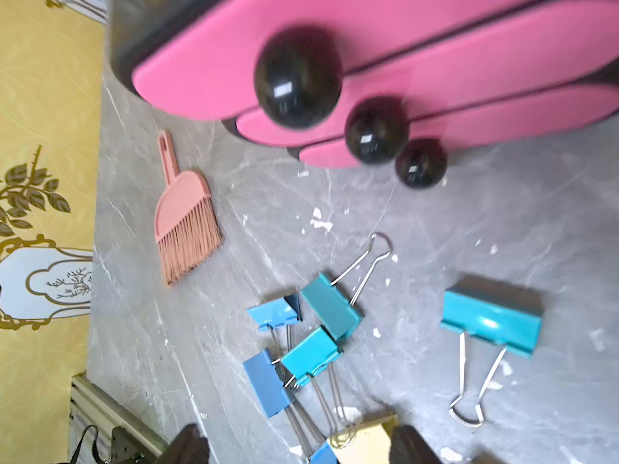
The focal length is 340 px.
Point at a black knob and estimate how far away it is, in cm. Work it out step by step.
Pixel: (300, 64)
Opposite edges: (255, 78), (342, 78)
Size in pixels = 342 - 255 = 87 px
Physical size ~ 2.9 cm
Distance from the camera = focal length * physical size / size in pixels = 340 * 2.9 / 87 = 11.3 cm
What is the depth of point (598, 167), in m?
0.181
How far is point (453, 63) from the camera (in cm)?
12.4
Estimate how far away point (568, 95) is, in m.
0.147
